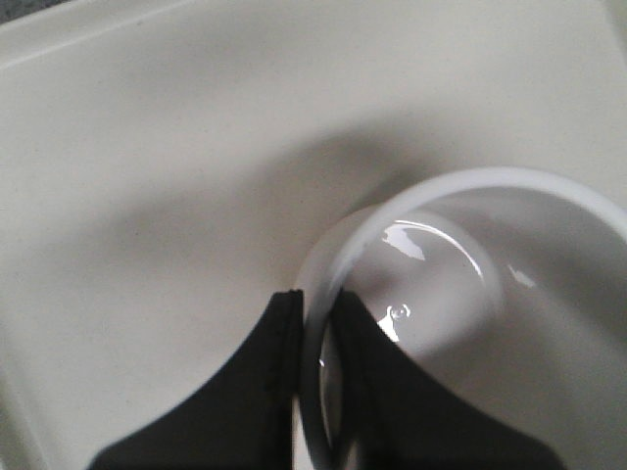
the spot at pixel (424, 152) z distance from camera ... 8 in
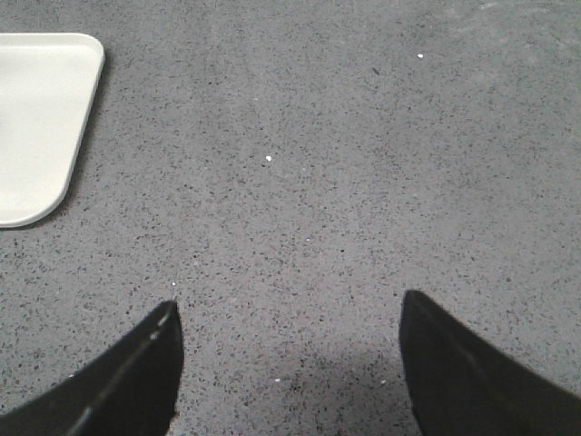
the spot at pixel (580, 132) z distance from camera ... 16 in
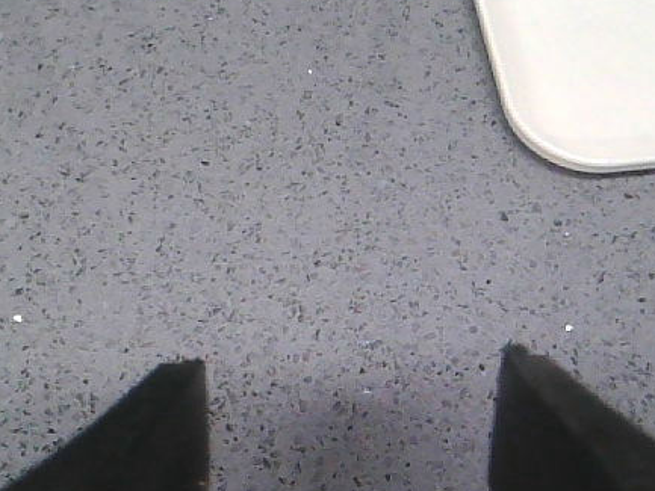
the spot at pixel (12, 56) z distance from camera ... 12 in
